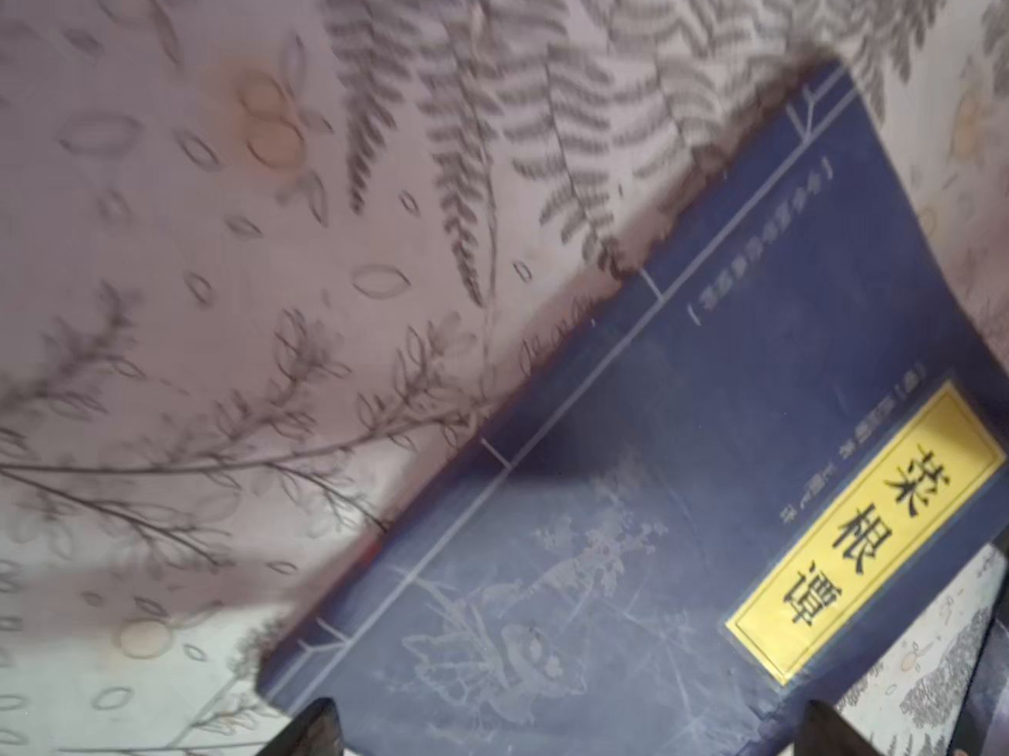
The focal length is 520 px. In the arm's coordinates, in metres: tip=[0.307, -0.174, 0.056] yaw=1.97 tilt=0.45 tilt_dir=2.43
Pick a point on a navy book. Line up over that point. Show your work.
Navy book: at (683, 540)
Where the gripper would land: (509, 594)
Gap right in the picture ≈ 0.049 m
Gap up in the picture ≈ 0.006 m
Picture right, in the arm's axes = (cos(yaw), sin(yaw)) = (cos(1.97), sin(1.97)) = (-0.389, 0.921)
Picture up, in the arm's axes = (-sin(yaw), cos(yaw)) = (-0.921, -0.389)
Move = gap right * picture right + gap up * picture up = 0.049 * (-0.389, 0.921) + 0.006 * (-0.921, -0.389) = (-0.025, 0.043) m
Target = tip + move = (0.307, -0.174) + (-0.025, 0.043) = (0.282, -0.131) m
Distance to move = sqrt((-0.025)^2 + 0.043^2) = 0.050 m
Lined up before the move (within 0.02 m)? 0.050 >= 0.02, so no
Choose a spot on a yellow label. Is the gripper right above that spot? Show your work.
Yellow label: at (942, 456)
Where the gripper would land: (509, 594)
Gap right in the picture ≈ 0.144 m
Gap up in the picture ≈ 0.018 m
Picture right, in the arm's axes = (cos(yaw), sin(yaw)) = (cos(1.97), sin(1.97)) = (-0.389, 0.921)
Picture up, in the arm's axes = (-sin(yaw), cos(yaw)) = (-0.921, -0.389)
Move = gap right * picture right + gap up * picture up = 0.144 * (-0.389, 0.921) + 0.018 * (-0.921, -0.389) = (-0.073, 0.126) m
Target = tip + move = (0.307, -0.174) + (-0.073, 0.126) = (0.234, -0.048) m
Distance to move = sqrt((-0.073)^2 + 0.126^2) = 0.146 m
Lined up (within 0.02 m)? 0.146 >= 0.02, so no
